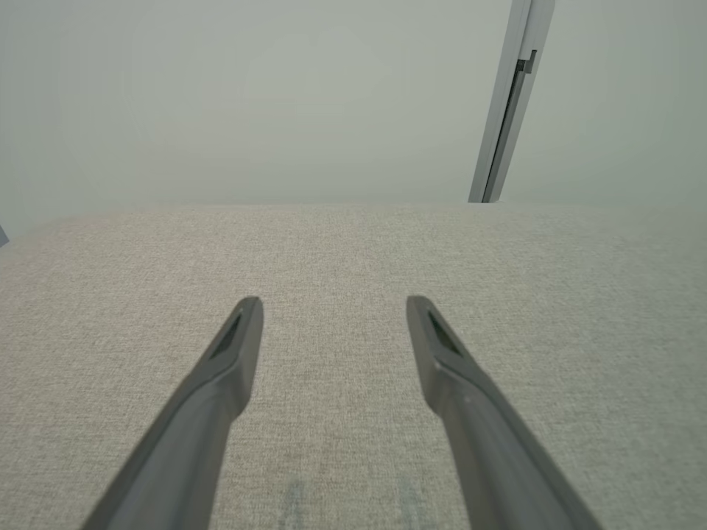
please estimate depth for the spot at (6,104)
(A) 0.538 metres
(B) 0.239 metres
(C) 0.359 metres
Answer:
A
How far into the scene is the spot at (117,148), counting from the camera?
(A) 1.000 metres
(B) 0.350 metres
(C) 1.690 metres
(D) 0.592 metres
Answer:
D
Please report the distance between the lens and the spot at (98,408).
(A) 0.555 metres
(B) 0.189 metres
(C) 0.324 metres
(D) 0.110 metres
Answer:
B
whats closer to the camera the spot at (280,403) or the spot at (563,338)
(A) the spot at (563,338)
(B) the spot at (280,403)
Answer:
B
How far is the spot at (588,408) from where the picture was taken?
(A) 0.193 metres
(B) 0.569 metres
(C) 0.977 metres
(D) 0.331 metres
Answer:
A
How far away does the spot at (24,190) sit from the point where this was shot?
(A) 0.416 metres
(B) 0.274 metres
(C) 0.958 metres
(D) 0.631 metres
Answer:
D
